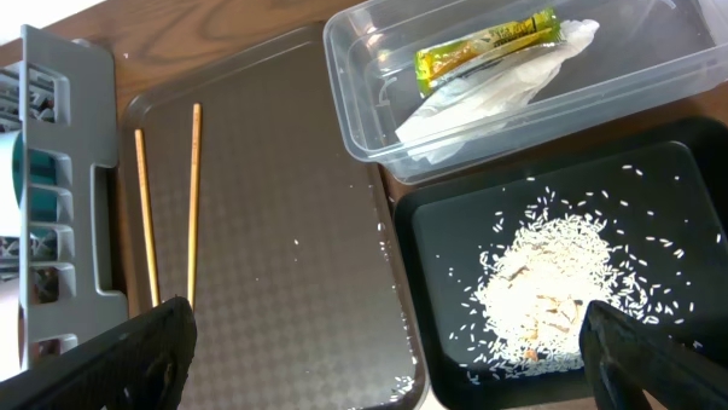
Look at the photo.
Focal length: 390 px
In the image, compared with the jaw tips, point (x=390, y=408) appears lower.
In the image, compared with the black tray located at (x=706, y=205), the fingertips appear lower.
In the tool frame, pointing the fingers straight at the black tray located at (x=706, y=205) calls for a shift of 266 mm to the right and 73 mm down.
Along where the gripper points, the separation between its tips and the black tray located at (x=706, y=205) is 217 mm.
